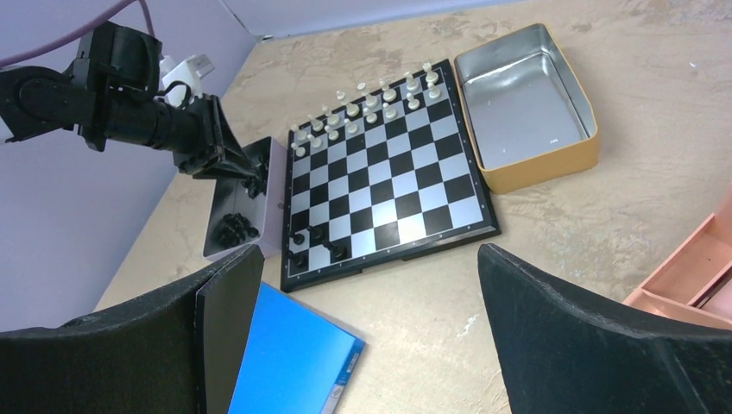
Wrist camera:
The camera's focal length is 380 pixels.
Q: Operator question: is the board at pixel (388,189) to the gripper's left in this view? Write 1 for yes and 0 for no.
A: 0
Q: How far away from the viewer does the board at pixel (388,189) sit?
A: around 47.4 centimetres
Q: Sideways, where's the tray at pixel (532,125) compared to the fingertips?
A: 18.8 centimetres to the right
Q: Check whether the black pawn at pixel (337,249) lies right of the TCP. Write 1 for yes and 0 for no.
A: 0
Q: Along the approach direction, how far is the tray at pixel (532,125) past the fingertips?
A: around 27.1 centimetres
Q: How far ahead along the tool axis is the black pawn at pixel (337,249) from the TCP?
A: around 17.4 centimetres
